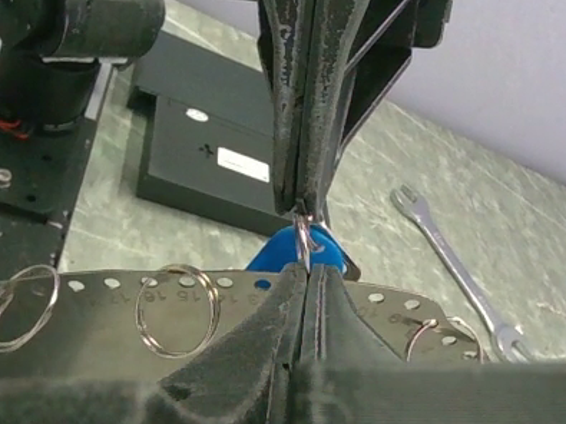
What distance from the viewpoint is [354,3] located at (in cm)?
14.6

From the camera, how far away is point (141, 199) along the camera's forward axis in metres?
0.476

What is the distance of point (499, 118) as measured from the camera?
855 mm

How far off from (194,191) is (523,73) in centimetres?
53.4

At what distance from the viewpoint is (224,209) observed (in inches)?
19.36

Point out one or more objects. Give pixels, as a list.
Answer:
- small split ring (304, 238)

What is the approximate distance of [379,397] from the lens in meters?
0.033

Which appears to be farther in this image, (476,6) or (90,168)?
(476,6)

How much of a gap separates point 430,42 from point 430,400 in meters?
0.186

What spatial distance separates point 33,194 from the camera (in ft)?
1.380

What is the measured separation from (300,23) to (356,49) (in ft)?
0.068

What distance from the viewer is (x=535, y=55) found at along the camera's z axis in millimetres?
783

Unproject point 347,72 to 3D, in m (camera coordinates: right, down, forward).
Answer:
(0.017, -0.036, 0.158)

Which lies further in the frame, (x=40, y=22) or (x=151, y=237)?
(x=151, y=237)

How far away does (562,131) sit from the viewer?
879 millimetres

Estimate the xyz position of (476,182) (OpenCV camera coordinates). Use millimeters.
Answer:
(247, -37, 772)

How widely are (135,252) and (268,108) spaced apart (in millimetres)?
220

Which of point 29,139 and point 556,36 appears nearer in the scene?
point 29,139
